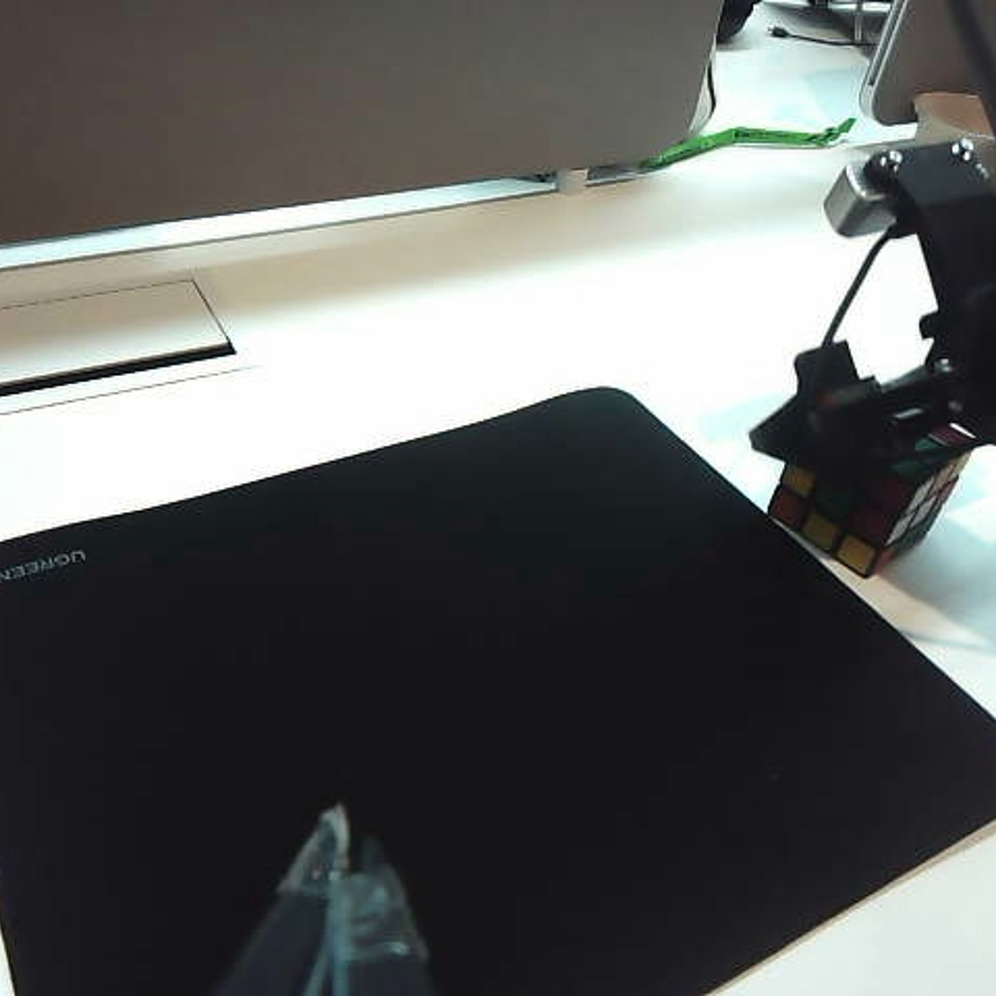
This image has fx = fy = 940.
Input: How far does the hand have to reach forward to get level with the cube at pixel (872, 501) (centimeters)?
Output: 30.3 centimeters
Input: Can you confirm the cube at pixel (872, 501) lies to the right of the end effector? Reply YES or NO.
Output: YES
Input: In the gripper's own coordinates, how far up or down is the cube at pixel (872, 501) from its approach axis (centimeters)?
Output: 12.4 centimeters down
